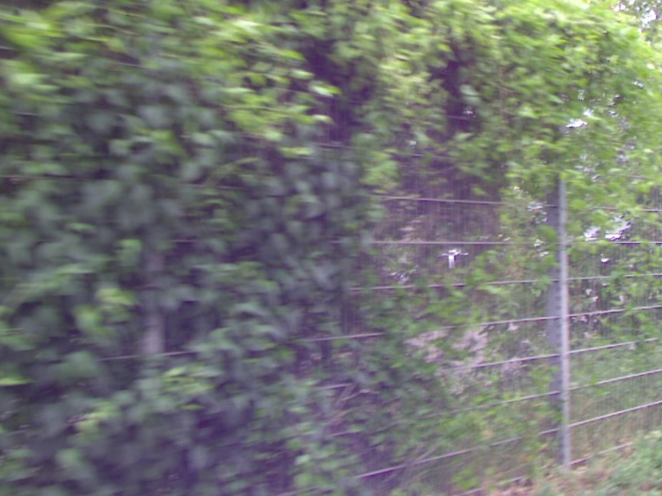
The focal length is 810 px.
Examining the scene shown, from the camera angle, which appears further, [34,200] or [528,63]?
[528,63]

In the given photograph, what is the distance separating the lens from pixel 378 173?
388 cm

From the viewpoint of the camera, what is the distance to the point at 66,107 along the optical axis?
2649 mm

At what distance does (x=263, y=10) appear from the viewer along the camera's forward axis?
3073 mm

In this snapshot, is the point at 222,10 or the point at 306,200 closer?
the point at 222,10

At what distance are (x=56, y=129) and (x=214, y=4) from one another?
0.65m

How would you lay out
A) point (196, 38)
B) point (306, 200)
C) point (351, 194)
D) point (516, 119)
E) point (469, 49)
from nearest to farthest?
point (196, 38) → point (306, 200) → point (351, 194) → point (469, 49) → point (516, 119)

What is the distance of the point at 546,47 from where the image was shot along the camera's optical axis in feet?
14.1

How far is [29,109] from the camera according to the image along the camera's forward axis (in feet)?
8.19

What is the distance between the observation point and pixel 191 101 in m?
2.75

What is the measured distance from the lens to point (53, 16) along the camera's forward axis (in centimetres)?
283

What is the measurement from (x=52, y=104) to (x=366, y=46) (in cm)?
131

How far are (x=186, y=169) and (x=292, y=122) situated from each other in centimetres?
44

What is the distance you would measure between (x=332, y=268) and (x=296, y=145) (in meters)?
0.54

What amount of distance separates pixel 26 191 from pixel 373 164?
1.40m

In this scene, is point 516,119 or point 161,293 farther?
point 516,119

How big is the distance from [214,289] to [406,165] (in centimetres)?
128

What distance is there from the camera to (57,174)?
273 centimetres

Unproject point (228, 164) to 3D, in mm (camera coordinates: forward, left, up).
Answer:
(3177, 402, 314)

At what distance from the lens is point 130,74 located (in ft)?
8.89

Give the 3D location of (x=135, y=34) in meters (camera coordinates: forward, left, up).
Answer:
(2.71, 0.65, 0.69)

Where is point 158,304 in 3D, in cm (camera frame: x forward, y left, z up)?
(295, 63, -19)

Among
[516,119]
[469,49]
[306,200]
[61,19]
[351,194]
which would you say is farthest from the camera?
[516,119]
